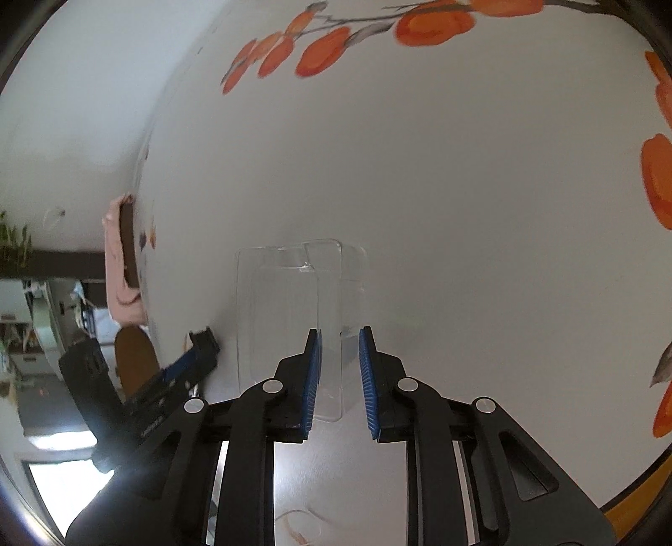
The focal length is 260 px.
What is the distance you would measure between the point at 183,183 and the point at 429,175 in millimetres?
343

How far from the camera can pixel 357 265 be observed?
0.475 feet

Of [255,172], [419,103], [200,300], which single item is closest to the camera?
[419,103]

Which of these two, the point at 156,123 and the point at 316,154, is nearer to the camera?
the point at 316,154

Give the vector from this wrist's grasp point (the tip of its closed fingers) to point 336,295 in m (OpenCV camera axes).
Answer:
(-0.003, -0.023, 0.017)

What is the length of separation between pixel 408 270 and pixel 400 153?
66 mm

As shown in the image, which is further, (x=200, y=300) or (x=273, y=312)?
(x=200, y=300)

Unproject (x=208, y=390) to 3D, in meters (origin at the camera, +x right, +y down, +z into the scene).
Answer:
(-0.158, 0.142, 0.259)

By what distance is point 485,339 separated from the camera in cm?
10.5

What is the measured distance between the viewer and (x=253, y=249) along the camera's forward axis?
199mm

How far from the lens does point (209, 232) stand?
251mm

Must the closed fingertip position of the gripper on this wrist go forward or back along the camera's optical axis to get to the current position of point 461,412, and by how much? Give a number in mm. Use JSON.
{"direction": "back", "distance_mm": 62}

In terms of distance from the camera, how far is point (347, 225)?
0.15 metres

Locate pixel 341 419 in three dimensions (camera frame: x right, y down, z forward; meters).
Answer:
(0.001, 0.095, 0.148)

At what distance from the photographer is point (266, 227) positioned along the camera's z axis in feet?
0.63

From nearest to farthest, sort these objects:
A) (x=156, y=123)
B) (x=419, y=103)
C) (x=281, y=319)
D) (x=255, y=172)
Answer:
(x=419, y=103)
(x=281, y=319)
(x=255, y=172)
(x=156, y=123)

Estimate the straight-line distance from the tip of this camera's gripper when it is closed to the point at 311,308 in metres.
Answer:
0.03

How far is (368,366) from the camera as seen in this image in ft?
0.31

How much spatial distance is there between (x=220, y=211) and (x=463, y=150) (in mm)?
224

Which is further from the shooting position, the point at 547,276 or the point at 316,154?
the point at 316,154

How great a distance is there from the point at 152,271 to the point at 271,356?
1.286 ft

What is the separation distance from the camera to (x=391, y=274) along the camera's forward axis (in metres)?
0.13

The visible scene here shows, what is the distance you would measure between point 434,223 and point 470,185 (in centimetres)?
2.7

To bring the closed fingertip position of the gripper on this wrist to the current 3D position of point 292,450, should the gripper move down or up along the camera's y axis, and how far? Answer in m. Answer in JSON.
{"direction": "down", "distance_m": 0.112}

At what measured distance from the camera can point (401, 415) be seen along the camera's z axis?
0.226 feet

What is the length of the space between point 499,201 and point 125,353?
75.2 centimetres

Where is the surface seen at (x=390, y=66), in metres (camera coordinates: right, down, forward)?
(0.035, -0.140, 0.132)
